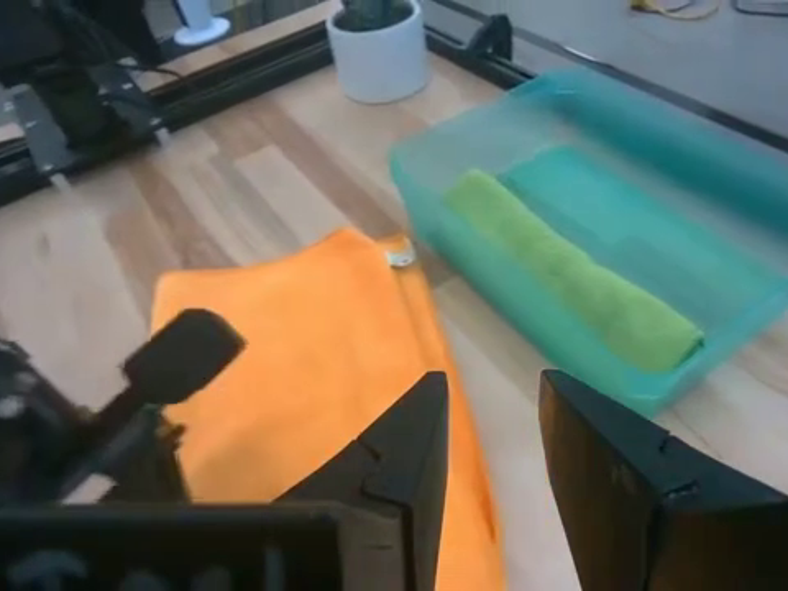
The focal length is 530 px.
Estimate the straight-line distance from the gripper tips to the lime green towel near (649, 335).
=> 19.9 cm
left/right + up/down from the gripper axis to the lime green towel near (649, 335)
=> Right: 9.9 cm and down: 6.2 cm
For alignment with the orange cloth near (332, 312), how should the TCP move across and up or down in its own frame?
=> Left: 8.9 cm and down: 8.7 cm
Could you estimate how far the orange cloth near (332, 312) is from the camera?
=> 38.0 cm
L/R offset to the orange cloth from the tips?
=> Left: 8.9 cm
